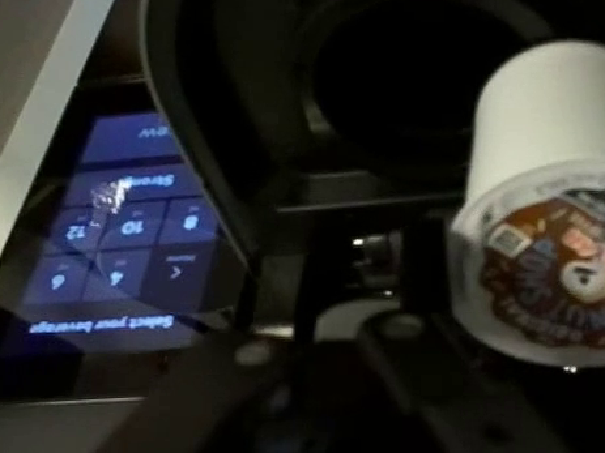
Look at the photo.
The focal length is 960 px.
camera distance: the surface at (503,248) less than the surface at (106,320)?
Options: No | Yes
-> Yes
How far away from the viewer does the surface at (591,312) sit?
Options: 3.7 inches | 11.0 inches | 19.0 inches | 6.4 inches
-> 6.4 inches
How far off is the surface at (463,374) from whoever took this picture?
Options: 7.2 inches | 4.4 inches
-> 4.4 inches
